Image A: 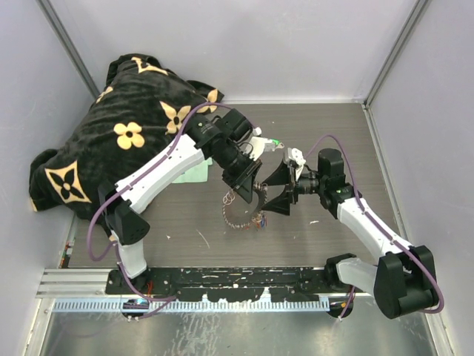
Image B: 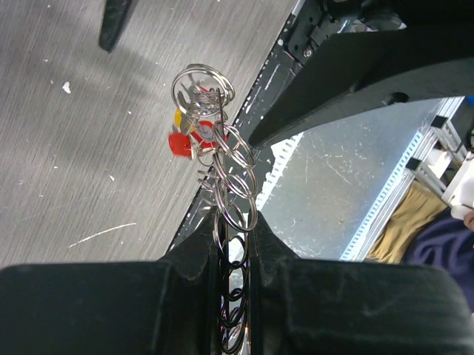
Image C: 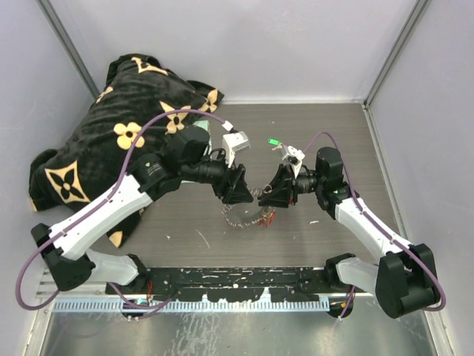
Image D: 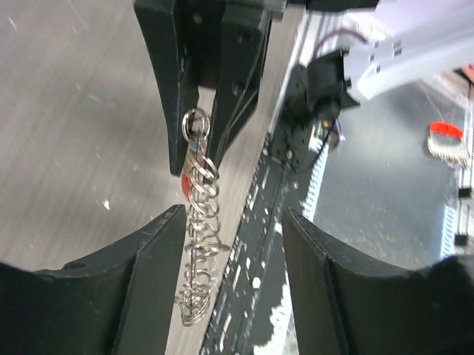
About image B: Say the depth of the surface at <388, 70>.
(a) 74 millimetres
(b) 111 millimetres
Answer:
(b)
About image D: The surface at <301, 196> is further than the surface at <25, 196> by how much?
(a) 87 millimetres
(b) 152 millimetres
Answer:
(b)
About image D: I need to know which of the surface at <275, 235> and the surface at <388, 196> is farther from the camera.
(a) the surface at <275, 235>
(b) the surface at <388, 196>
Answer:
(b)
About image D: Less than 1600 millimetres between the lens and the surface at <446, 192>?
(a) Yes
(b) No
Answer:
(a)
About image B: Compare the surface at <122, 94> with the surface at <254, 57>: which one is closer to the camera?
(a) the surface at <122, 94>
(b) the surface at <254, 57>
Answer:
(a)
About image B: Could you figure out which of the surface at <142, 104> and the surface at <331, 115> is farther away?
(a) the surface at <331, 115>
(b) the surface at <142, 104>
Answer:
(b)
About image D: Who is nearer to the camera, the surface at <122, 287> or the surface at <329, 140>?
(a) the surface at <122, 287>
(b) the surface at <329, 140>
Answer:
(a)
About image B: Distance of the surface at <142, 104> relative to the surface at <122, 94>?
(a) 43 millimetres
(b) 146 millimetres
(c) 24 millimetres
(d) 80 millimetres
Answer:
(c)
